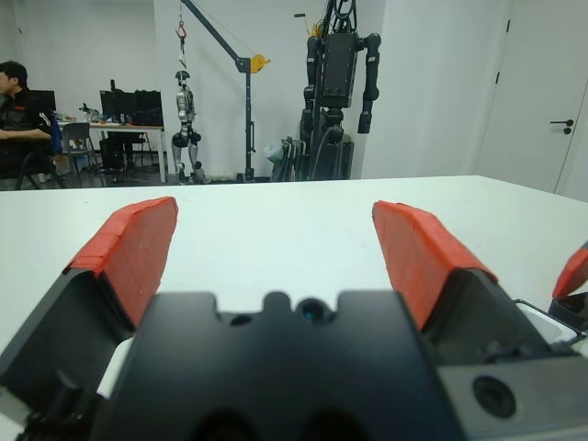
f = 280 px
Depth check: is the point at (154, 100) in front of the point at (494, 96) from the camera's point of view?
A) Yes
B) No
B
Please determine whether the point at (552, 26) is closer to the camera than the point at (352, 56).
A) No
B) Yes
A
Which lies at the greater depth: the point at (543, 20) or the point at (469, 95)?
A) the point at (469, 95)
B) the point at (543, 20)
A
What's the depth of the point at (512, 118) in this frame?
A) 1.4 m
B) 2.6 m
B
